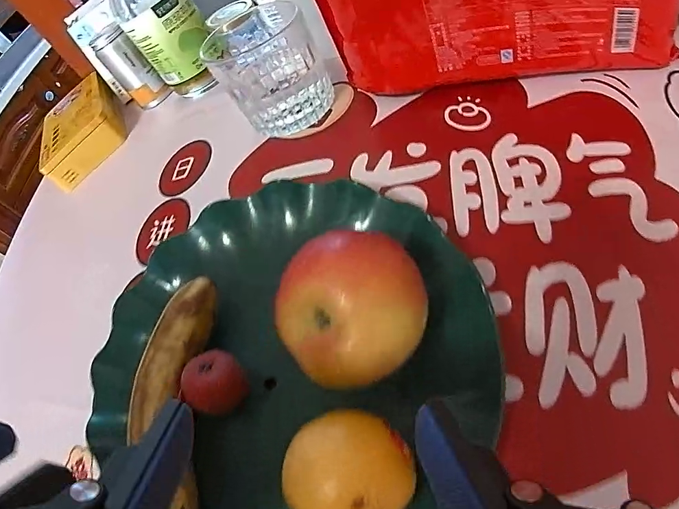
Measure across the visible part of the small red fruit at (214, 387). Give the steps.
True span ≈ 3.4 cm
Edges: (193, 358), (231, 411)
Apparent span = √((231 − 193)² + (411 − 358)²) = 65 px
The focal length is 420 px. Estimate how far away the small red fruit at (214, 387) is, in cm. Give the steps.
Depth = focal length × true span / apparent span = 420 × 3.4 / 65 = 22.0 cm
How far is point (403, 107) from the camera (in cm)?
28.3
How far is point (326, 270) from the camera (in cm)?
17.2
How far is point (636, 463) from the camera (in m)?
0.138
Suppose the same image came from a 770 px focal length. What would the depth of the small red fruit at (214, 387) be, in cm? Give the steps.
Depth = focal length × true span / apparent span = 770 × 3.4 / 65 = 40.3 cm
